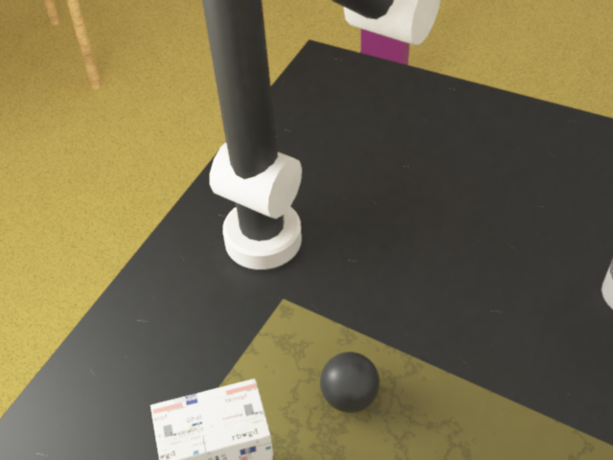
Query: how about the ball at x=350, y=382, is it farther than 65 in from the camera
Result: no
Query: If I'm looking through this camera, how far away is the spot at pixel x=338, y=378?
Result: ~33.9 in
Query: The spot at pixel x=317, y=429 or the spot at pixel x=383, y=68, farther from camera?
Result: the spot at pixel x=383, y=68
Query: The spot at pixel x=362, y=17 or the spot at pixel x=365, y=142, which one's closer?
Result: the spot at pixel x=362, y=17
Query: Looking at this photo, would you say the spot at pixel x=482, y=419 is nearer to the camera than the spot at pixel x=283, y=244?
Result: yes
